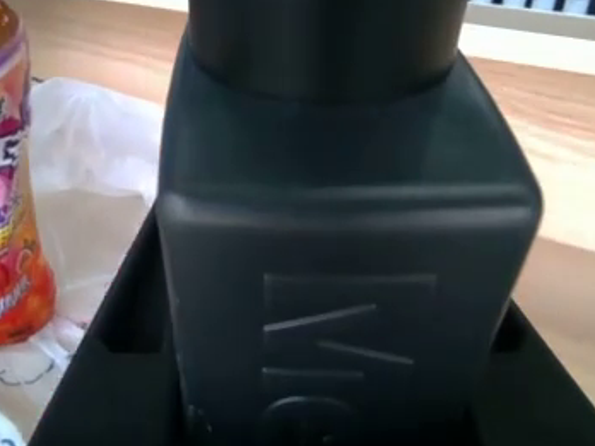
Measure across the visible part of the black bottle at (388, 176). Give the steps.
Real size ≈ 3.6 cm
Edges: (161, 176), (532, 176)
Apparent size = 532 - 161 = 371 px
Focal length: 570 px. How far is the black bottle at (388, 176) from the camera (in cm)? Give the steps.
Depth = focal length × real size / apparent size = 570 × 3.6 / 371 = 5.5 cm
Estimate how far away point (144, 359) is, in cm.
7.9
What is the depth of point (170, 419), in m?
0.071
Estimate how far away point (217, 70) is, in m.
0.065
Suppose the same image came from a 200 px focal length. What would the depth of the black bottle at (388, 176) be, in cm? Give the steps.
Depth = focal length × real size / apparent size = 200 × 3.6 / 371 = 1.9 cm
